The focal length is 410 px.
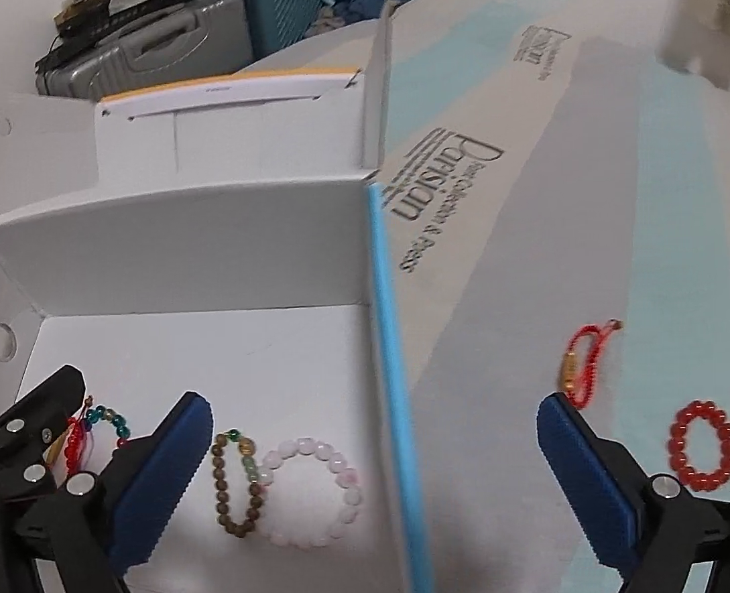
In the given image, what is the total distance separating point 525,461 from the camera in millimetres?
241

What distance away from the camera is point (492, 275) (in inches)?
13.51

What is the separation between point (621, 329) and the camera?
302 millimetres

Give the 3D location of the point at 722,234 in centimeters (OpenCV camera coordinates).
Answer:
(46.3, -7.7, 38.0)

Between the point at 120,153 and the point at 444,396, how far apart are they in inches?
18.07

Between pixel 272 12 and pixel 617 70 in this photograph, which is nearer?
pixel 617 70

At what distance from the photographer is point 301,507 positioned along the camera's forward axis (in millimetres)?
229

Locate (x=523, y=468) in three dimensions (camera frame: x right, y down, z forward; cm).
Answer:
(10.2, 11.2, 23.8)

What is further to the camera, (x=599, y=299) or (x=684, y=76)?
(x=684, y=76)

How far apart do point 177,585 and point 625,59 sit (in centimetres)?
113.9

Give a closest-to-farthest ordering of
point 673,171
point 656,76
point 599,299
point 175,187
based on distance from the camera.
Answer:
point 175,187 < point 599,299 < point 673,171 < point 656,76

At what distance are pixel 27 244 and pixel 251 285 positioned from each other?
0.197m

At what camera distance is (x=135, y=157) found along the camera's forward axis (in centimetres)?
42.9

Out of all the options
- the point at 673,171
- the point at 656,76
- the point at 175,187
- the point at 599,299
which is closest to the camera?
the point at 175,187

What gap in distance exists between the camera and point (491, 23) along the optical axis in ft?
2.567

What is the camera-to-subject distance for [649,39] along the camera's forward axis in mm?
712

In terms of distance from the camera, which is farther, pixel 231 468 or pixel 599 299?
pixel 599 299

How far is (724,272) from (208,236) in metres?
0.524

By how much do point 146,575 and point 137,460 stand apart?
0.685ft

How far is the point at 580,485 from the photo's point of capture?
80 mm

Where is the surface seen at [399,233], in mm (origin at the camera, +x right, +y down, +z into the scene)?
(32, -58, 378)

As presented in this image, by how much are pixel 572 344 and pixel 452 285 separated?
0.362ft

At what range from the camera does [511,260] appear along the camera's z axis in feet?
1.165
